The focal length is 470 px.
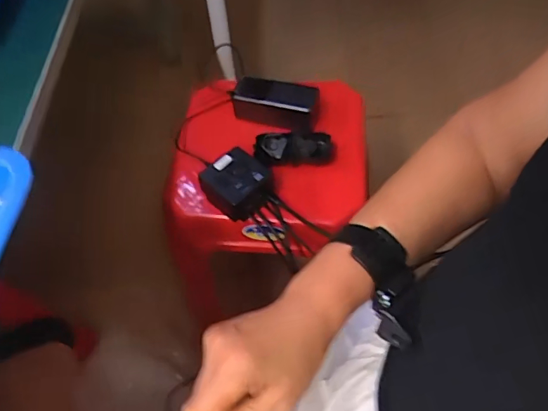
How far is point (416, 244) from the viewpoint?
381 mm

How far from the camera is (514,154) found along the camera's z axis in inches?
14.09

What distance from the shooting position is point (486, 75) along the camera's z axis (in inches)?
62.81

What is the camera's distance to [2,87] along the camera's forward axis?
79.0 cm

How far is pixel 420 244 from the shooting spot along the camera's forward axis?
15.01 inches

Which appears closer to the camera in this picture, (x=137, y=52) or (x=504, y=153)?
(x=504, y=153)

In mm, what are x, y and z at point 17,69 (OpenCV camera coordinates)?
(-434, -230, 796)

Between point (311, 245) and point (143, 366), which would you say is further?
point (143, 366)

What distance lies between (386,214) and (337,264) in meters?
0.059

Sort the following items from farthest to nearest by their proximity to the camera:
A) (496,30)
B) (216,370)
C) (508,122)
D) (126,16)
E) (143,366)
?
(496,30)
(126,16)
(143,366)
(508,122)
(216,370)

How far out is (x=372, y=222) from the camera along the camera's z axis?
14.94 inches

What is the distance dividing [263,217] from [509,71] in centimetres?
139.0

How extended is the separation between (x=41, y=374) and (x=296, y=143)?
17.93 inches

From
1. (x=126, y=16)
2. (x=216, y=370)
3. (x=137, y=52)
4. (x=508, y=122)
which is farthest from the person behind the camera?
(x=137, y=52)

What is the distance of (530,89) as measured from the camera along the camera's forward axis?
1.151ft

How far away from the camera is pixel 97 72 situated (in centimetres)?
143.1

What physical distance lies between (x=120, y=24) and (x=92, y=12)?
12.3 centimetres

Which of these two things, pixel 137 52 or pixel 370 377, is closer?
pixel 370 377

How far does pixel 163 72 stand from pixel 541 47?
1323mm

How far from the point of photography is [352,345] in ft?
1.438

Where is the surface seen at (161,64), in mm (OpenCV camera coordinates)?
(-376, -471, 1572)

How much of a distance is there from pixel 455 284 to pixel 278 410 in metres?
0.144

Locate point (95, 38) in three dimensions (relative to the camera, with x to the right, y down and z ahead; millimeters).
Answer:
(-491, -460, 1294)
